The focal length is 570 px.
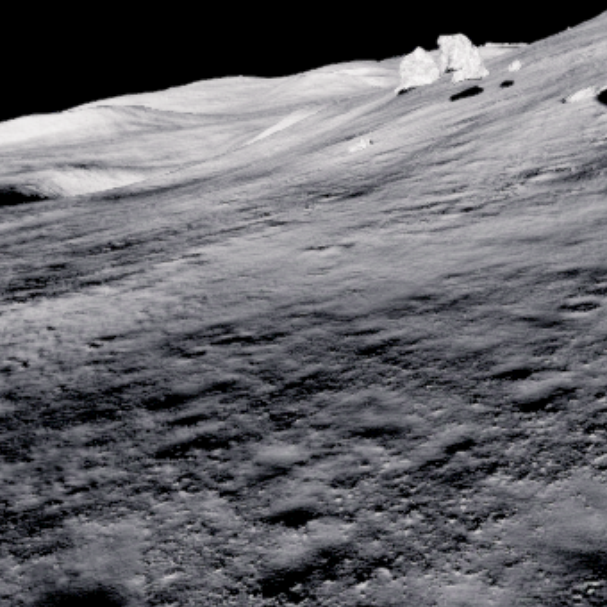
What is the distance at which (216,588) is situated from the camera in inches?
252

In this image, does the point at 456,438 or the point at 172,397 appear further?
the point at 172,397

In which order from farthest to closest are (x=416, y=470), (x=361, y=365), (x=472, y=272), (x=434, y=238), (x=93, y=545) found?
(x=434, y=238) → (x=472, y=272) → (x=361, y=365) → (x=93, y=545) → (x=416, y=470)

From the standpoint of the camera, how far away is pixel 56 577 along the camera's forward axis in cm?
747

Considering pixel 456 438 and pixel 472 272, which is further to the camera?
pixel 472 272

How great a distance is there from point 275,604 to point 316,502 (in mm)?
1547

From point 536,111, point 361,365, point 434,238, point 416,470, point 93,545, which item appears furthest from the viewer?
point 536,111

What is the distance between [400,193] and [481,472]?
21.7m

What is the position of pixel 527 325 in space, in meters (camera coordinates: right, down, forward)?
(4.25, 0.41, 10.29)

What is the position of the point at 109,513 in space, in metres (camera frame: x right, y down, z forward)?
(-2.61, 2.89, 8.52)

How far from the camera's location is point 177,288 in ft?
71.5

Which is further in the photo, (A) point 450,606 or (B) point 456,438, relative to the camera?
(B) point 456,438

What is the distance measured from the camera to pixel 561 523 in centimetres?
565

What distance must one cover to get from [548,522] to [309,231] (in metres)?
20.5

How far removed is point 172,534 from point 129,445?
10.5 ft

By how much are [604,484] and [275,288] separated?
13.1 meters

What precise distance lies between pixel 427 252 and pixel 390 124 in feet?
121

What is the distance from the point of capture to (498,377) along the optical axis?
8837 mm

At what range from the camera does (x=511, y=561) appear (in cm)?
544

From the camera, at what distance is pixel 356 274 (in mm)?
17210

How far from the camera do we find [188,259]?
87.0 ft

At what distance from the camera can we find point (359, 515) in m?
6.82

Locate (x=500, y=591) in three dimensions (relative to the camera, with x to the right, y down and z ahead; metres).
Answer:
(1.84, 2.65, 5.16)
